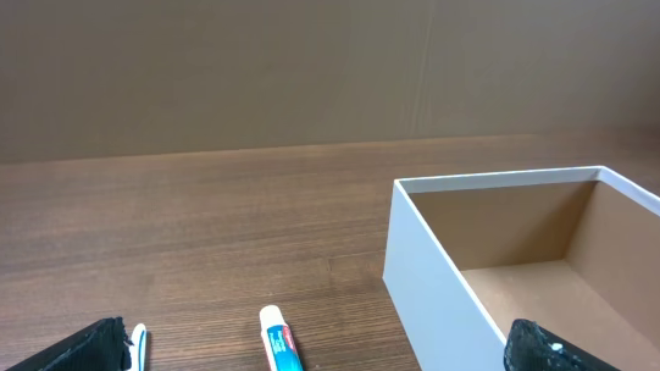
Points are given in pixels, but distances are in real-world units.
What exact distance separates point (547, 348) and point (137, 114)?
59.2 cm

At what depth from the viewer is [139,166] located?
1.813ft

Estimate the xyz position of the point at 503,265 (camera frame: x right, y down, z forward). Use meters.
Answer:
(0.164, 0.076, 0.377)

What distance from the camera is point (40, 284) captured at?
0.343 m

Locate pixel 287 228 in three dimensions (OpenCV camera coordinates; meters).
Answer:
(-0.046, 0.047, 0.427)

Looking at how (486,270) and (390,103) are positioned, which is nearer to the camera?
(486,270)

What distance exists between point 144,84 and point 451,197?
0.441 metres

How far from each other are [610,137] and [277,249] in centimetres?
61.5

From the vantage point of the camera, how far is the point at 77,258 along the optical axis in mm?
376

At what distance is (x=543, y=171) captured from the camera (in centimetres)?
33.3

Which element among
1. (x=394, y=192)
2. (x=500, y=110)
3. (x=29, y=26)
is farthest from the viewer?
(x=500, y=110)

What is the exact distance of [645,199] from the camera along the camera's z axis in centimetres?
29.9

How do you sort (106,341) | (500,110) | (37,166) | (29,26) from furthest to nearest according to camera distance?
(500,110), (37,166), (29,26), (106,341)

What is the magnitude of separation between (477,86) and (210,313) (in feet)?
1.719

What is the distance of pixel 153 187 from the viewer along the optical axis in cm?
50.4

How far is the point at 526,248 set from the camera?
37.1 centimetres

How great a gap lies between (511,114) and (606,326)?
16.89 inches

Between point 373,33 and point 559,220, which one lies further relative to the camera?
point 373,33

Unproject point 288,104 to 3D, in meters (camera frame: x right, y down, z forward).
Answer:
(-0.062, -0.120, 0.593)

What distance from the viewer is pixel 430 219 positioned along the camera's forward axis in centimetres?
33.5

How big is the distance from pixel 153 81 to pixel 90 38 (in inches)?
3.45

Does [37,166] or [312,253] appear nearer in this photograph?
[312,253]

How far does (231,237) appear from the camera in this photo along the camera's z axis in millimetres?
411
